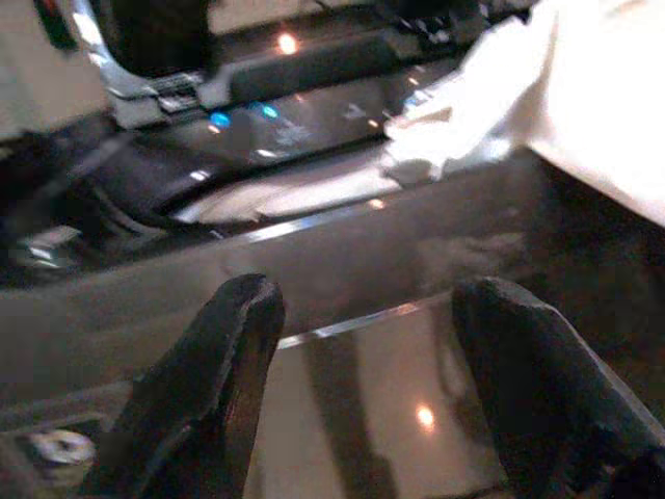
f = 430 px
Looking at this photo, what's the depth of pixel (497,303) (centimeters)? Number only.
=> 8.5
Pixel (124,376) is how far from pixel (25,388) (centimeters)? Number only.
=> 4.0
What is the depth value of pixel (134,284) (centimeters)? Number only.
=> 17.4
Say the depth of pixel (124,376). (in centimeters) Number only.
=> 18.6
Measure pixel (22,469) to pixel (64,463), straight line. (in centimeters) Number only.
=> 1.8
